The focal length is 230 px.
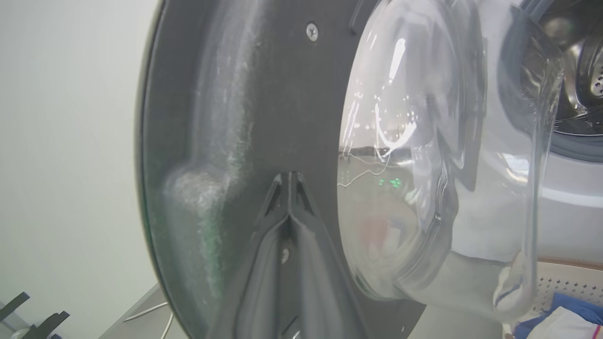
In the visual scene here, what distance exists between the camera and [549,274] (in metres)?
0.414

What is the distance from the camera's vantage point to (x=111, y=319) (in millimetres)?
752

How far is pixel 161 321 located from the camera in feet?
2.664

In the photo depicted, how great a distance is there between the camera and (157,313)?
2.747ft

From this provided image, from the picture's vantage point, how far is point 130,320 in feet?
2.683

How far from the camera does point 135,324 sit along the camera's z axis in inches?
31.75
